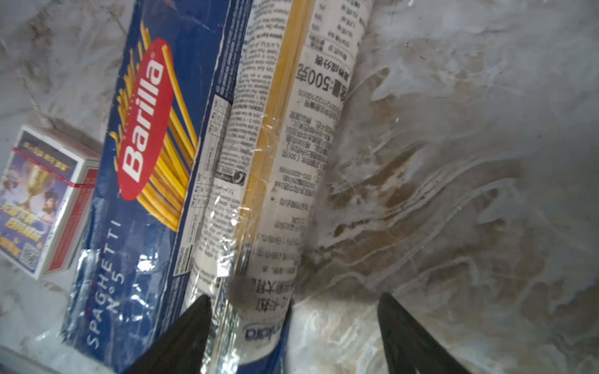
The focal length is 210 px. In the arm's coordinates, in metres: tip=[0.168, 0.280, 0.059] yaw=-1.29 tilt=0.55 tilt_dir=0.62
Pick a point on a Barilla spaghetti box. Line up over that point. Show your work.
Barilla spaghetti box: pixel (175, 83)
Spot straight below the gripper: (305, 271)
Offset right in the image ≈ -0.062 m
Offset up in the image ≈ 0.101 m
Image right, in the arm's axes = (cos(yaw), sin(yaw)) = (cos(-1.29), sin(-1.29)) = (0.277, -0.961)
Image up, in the arm's axes = (-sin(yaw), cos(yaw)) = (0.961, 0.277)
Move = offset right × image right + offset up × image up = -0.062 × (0.277, -0.961) + 0.101 × (0.961, 0.277) = (0.080, 0.088) m
New position = tip + move = (0.168, 0.280) + (0.080, 0.088) = (0.248, 0.368) m
Length of the move = √(0.080² + 0.088²) = 0.119 m
Lined up before the move (within 0.02 m)? 0.119 ≥ 0.02, so no
